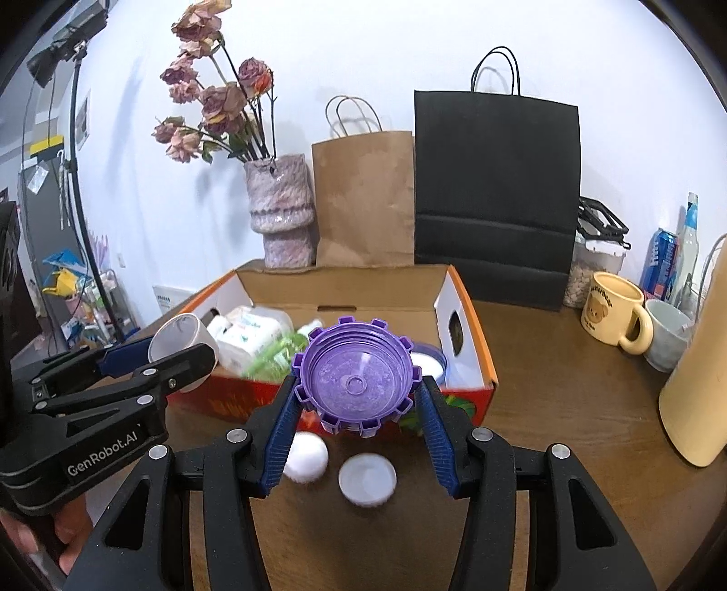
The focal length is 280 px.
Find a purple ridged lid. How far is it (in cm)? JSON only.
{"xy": [357, 372], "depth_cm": 11.7}
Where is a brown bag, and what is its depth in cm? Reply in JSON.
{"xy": [364, 175], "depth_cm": 44.3}
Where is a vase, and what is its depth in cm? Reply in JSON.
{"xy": [278, 187], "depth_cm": 45.7}
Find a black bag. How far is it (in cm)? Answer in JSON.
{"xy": [498, 161], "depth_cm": 31.4}
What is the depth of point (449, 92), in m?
0.29
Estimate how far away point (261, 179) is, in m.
0.45
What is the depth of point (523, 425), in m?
0.21
